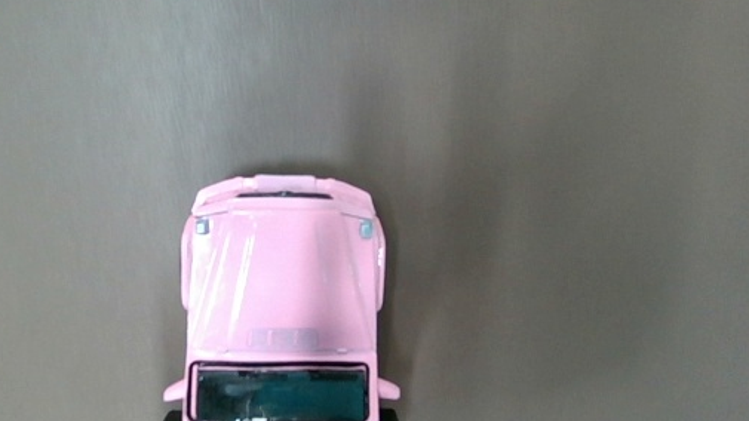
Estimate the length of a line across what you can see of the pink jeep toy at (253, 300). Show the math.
Physical size ~ 4.8 cm
Edge pixels: (183, 302), (381, 299)
Size in pixels = sqrt((381 - 183)**2 + (302 - 299)**2) = 198 px
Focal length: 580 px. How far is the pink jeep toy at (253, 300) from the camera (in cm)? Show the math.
Distance from the camera = focal length * physical size / size in pixels = 580 * 4.8 / 198 = 14.1 cm
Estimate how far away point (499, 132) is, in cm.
15.4
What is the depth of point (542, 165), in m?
0.155
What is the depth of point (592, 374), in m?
0.166
